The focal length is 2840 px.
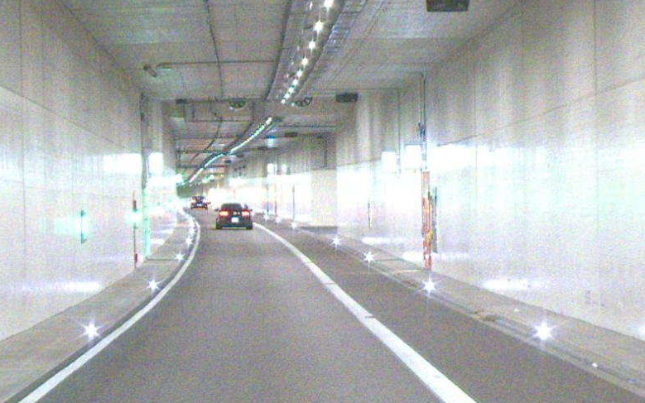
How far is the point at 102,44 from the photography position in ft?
160

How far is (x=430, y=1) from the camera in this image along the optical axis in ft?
152

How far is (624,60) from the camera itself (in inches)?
1452

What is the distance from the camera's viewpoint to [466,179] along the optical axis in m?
66.2

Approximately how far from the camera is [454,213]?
227ft

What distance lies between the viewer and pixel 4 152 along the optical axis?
31315 millimetres

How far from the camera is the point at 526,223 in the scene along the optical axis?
5219 centimetres
